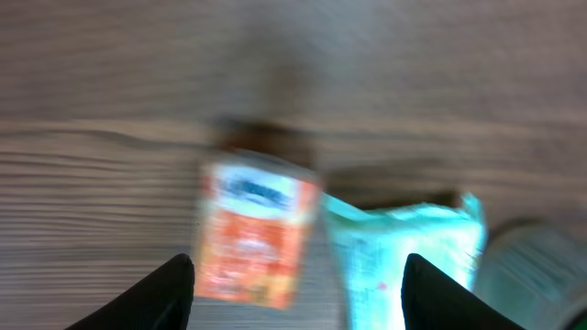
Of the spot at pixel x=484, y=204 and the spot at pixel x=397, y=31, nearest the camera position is the spot at pixel x=397, y=31.
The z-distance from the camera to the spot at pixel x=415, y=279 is 8 cm.
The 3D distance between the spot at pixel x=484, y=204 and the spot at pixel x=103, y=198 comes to 21 cm.
